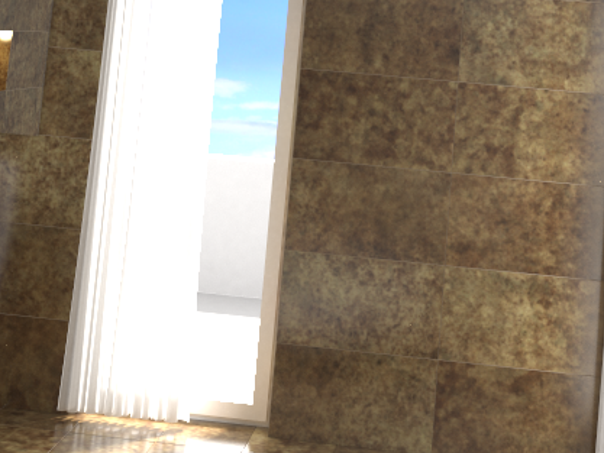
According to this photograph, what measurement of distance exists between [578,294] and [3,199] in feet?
7.63

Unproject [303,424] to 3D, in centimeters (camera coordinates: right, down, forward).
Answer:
(1, 74, 526)

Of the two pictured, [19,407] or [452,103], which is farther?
[19,407]

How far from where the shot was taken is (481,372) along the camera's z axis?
16.9ft

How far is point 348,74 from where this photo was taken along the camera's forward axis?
5052 millimetres

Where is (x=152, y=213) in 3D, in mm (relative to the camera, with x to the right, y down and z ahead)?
(-592, -60, 5189)

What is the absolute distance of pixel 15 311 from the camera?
211 inches

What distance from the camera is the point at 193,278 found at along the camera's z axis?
17.2 ft

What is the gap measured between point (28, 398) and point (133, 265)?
2.22 ft

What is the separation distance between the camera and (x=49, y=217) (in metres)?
5.29

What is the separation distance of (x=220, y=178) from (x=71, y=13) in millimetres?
2743

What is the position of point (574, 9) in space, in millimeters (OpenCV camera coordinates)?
(1079, -833, 4900)

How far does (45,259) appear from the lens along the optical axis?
5.31m

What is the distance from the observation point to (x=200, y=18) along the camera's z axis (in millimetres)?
5062

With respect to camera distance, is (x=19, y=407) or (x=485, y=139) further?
(x=19, y=407)

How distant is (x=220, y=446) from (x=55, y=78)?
1.56 meters

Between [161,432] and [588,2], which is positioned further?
[161,432]

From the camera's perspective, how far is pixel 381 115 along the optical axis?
16.6ft

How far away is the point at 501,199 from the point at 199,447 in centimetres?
147

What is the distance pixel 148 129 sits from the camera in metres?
5.16

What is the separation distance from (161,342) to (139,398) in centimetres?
22
